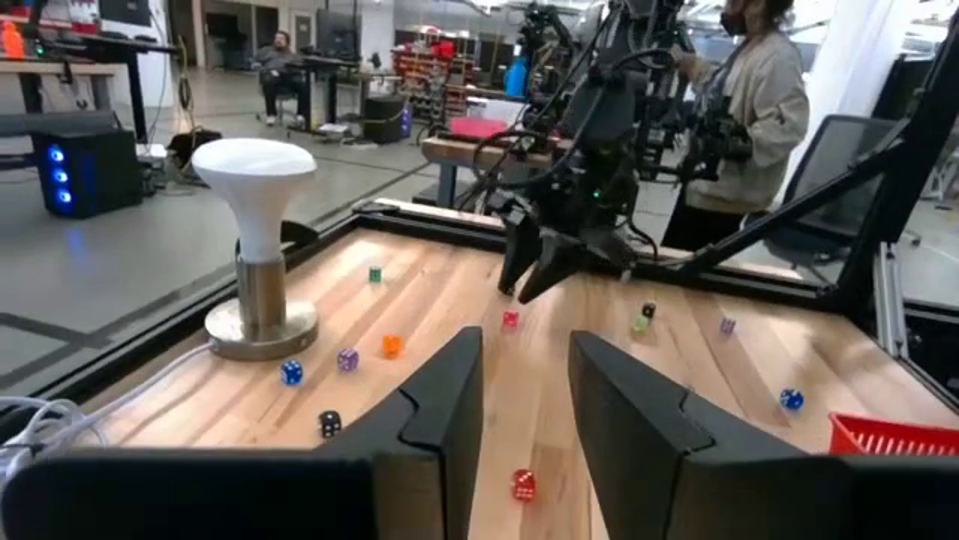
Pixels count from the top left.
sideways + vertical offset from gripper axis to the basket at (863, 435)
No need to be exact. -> Right by 27 centimeters; down by 17 centimeters.
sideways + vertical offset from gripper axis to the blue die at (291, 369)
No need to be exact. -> Left by 16 centimeters; down by 14 centimeters.
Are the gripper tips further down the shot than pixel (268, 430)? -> No.
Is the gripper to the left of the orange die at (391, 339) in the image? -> No.
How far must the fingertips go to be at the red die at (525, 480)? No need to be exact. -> 23 centimeters.
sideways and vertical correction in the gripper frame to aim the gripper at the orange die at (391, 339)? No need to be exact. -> Left by 9 centimeters; down by 15 centimeters.
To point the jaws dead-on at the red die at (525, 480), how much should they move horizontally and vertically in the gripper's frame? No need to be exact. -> Right by 2 centimeters; down by 18 centimeters.
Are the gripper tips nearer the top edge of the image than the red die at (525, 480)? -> Yes.
